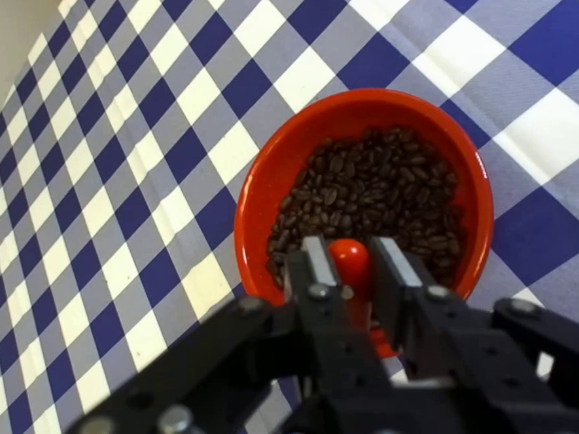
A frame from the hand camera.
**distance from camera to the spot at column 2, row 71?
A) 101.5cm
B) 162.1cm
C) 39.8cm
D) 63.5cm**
A)

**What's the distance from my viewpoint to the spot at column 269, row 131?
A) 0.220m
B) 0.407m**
B)

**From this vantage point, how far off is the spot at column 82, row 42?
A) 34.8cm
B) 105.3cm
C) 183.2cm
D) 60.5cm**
D)

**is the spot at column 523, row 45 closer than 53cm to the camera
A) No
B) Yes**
B)

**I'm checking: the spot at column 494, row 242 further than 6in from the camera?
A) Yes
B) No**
A)

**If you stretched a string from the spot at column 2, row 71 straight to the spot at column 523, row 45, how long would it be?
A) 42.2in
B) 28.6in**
A)

